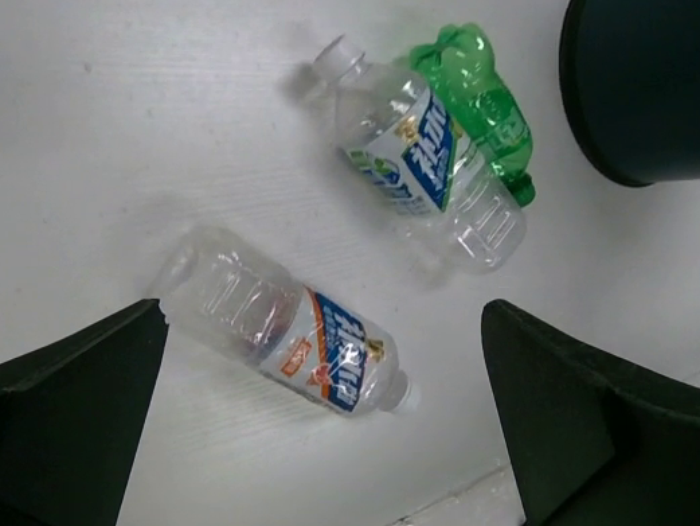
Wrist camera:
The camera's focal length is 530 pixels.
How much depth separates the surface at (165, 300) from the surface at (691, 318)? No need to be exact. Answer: 29cm
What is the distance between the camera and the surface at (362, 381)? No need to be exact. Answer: 33cm
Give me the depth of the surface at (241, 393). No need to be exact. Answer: 36cm
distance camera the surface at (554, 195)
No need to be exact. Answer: 50cm
